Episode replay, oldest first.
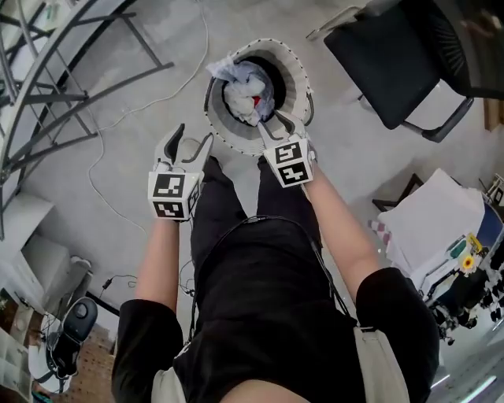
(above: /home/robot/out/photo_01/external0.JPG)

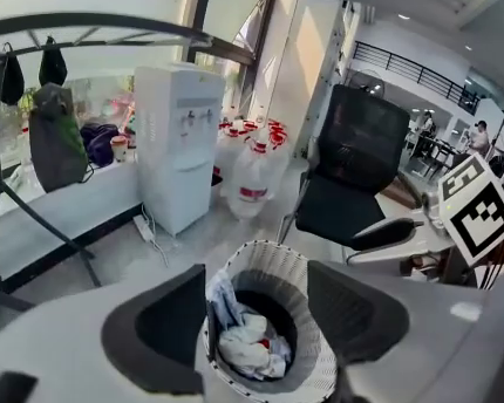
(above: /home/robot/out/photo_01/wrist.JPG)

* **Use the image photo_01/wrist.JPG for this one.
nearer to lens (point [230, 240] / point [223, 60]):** Point [230, 240]
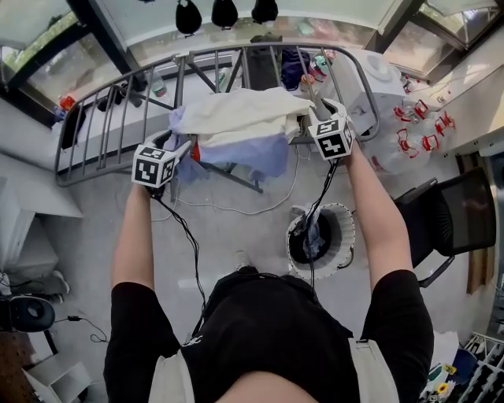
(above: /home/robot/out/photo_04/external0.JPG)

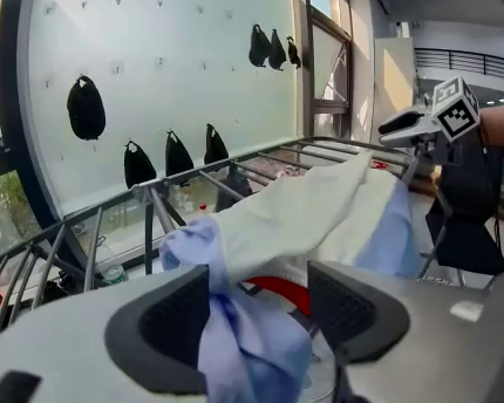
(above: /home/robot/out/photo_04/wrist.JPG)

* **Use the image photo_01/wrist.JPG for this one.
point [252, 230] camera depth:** 115 centimeters
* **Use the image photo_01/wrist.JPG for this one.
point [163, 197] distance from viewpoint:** 80 centimeters
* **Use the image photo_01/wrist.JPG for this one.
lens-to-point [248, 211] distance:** 117 centimeters
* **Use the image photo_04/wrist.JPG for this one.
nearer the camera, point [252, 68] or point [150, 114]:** Point [150, 114]
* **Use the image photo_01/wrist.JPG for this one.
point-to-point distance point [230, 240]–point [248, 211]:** 23 centimeters
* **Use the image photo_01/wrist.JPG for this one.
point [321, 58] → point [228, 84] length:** 101 centimeters
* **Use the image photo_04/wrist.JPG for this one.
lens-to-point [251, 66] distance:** 88 centimeters
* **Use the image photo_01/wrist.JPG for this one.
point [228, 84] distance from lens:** 168 centimeters
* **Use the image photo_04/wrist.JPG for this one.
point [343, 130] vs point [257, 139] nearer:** Point [257, 139]
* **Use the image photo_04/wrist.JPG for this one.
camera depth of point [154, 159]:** 75 centimeters
